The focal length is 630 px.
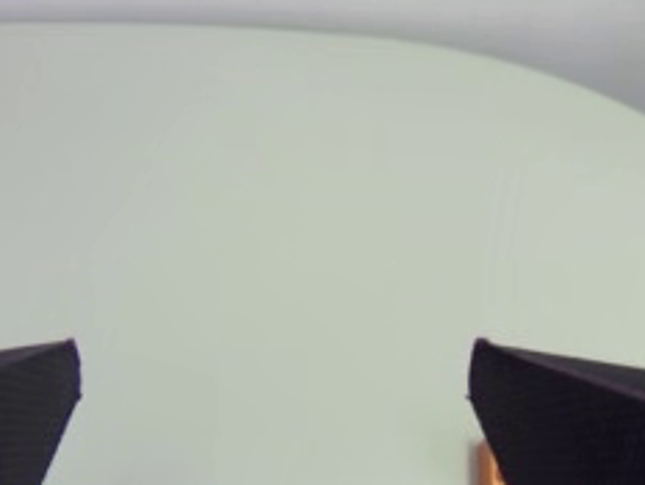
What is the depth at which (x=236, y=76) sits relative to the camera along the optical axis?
1.588 ft

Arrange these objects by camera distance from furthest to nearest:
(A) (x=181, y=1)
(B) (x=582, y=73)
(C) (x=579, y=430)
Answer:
(B) (x=582, y=73) > (A) (x=181, y=1) > (C) (x=579, y=430)

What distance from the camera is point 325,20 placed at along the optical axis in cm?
54.5

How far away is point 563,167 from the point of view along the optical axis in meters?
0.45

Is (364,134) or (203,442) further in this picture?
(364,134)

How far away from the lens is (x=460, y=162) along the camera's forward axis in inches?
17.30

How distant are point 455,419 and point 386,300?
0.08 m

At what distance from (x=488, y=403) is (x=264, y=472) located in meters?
0.22

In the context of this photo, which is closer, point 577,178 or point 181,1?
point 577,178

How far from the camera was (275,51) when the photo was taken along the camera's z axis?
1.673ft

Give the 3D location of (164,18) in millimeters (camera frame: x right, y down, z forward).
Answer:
(-145, -207, 543)

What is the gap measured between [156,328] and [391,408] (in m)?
0.13

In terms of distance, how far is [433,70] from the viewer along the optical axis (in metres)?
0.51

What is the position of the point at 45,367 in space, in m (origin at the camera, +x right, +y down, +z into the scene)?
(-0.042, 0.020, 0.089)

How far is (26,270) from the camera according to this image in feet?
1.16

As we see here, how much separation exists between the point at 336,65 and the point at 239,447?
1.066 ft

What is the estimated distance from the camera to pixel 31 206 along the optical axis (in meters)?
0.39
